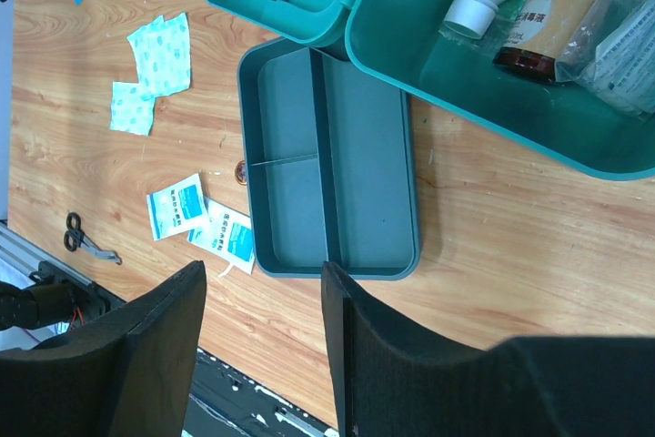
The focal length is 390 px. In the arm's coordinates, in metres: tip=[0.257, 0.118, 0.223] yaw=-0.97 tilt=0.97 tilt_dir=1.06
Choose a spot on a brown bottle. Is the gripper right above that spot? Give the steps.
Brown bottle: at (548, 20)
Going straight down, the gripper lands at: (408, 232)
Gap right in the image ~ 0.092 m
Gap up in the image ~ 0.129 m
Image right, in the arm's axes = (cos(yaw), sin(yaw)) = (cos(-0.97), sin(-0.97)) = (0.565, -0.825)
Image up, in the arm's axes = (-sin(yaw), cos(yaw)) = (0.825, 0.565)
Move = gap right * image right + gap up * image up = 0.092 * (0.565, -0.825) + 0.129 * (0.825, 0.565) = (0.158, -0.003) m
New position = tip + move = (0.257, 0.118) + (0.158, -0.003) = (0.415, 0.115) m
Distance to move = sqrt(0.158**2 + (-0.003)**2) = 0.158 m
Lined up (within 0.02 m)? 0.158 >= 0.02, so no
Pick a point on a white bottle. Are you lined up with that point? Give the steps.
White bottle: at (462, 23)
Going straight down, the gripper lands at: (408, 232)
Gap right in the image ~ 0.046 m
Gap up in the image ~ 0.141 m
Image right, in the arm's axes = (cos(yaw), sin(yaw)) = (cos(-0.97), sin(-0.97)) = (0.565, -0.825)
Image up, in the arm's axes = (-sin(yaw), cos(yaw)) = (0.825, 0.565)
Move = gap right * image right + gap up * image up = 0.046 * (0.565, -0.825) + 0.141 * (0.825, 0.565) = (0.142, 0.042) m
New position = tip + move = (0.257, 0.118) + (0.142, 0.042) = (0.399, 0.160) m
Distance to move = sqrt(0.142**2 + 0.042**2) = 0.148 m
Lined up (within 0.02 m)? 0.148 >= 0.02, so no
